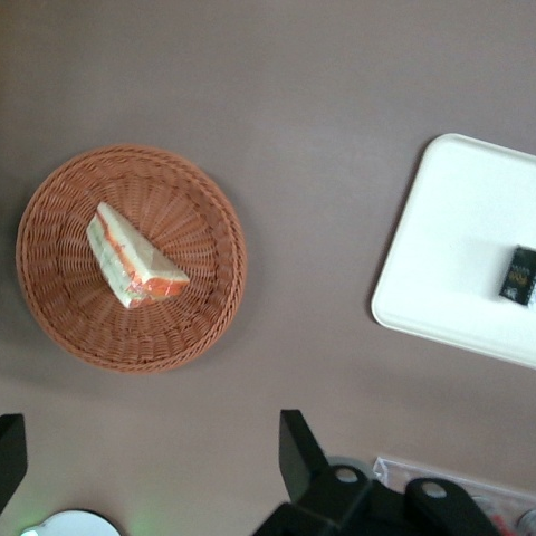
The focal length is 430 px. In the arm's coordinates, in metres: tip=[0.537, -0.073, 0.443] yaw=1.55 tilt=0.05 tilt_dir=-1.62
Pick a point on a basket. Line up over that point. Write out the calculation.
Basket: pixel (175, 206)
Going straight down, the gripper lands at: (215, 260)
Offset right in the picture ≈ -0.052 m
Offset up in the picture ≈ 0.073 m
Picture right, in the arm's axes = (cos(yaw), sin(yaw)) = (cos(1.55), sin(1.55)) = (0.021, 1.000)
Picture up, in the arm's axes = (-sin(yaw), cos(yaw)) = (-1.000, 0.021)
Move = offset right × picture right + offset up × picture up = -0.052 × (0.021, 1.000) + 0.073 × (-1.000, 0.021) = (-0.074, -0.050) m
Target = tip + move = (0.537, -0.073) + (-0.074, -0.050) = (0.463, -0.123) m
Length of the move = √((-0.074)² + (-0.050)²) = 0.089 m
Lined up before the move (within 0.02 m)? 0.089 ≥ 0.02, so no
